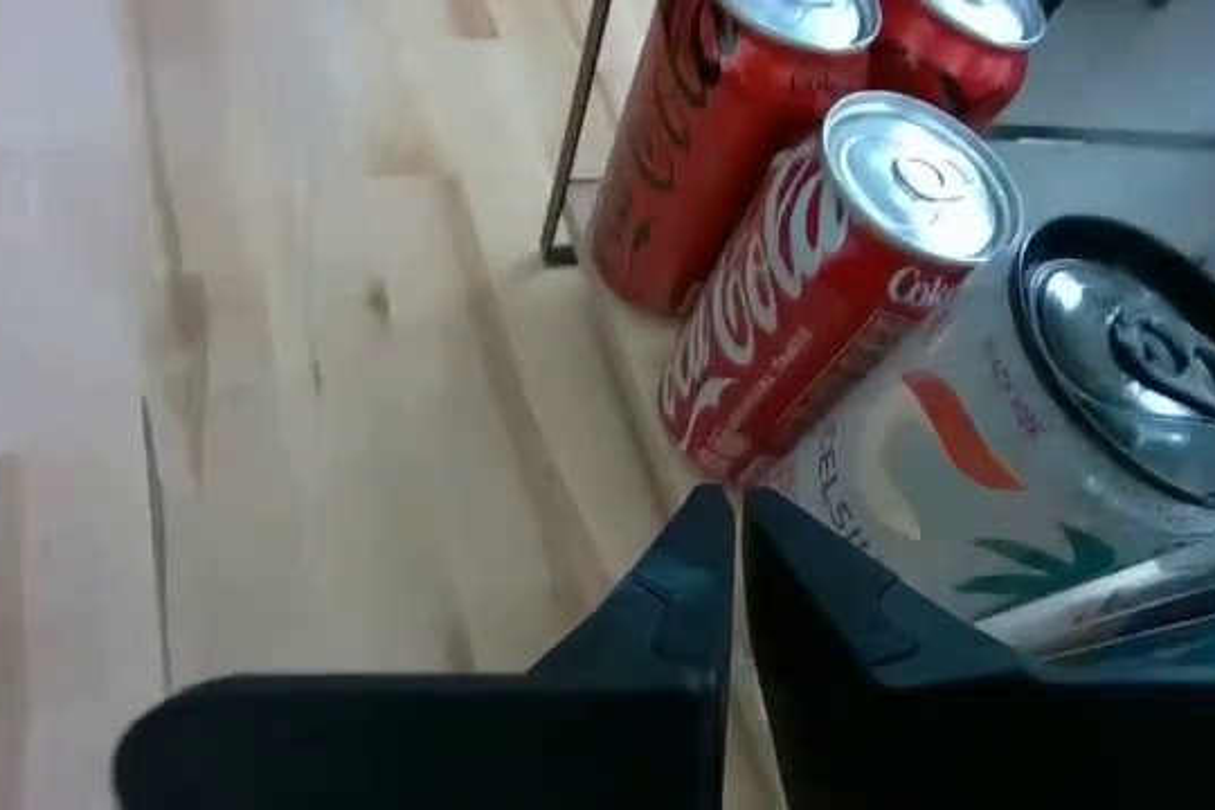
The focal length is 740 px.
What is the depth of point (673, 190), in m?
0.225
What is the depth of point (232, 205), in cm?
30.3
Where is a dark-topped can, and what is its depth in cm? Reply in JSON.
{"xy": [1069, 430], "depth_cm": 12.1}
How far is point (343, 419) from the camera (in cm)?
27.5
